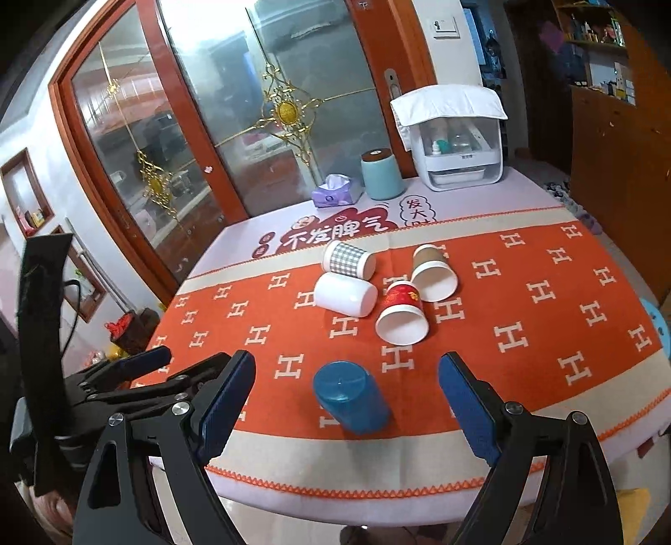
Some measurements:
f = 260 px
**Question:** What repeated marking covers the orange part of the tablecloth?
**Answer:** White H-shaped marks

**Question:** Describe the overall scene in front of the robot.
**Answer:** A table with an orange and cream cloth stands in a home, with several cups lying in a group near its middle. A tissue pack, a lidded canister and a clear-fronted storage box sit toward the back. Behind the table are wood-framed glass doors with gold decorations, and dark gripper arms reach in from the bottom.

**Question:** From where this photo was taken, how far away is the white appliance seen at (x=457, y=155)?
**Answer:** 0.61 m

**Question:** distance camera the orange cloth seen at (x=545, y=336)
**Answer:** 0.31 m

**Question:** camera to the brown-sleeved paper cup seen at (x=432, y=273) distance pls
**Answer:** 0.41 m

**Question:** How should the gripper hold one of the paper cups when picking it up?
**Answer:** Gently, to avoid crushing it

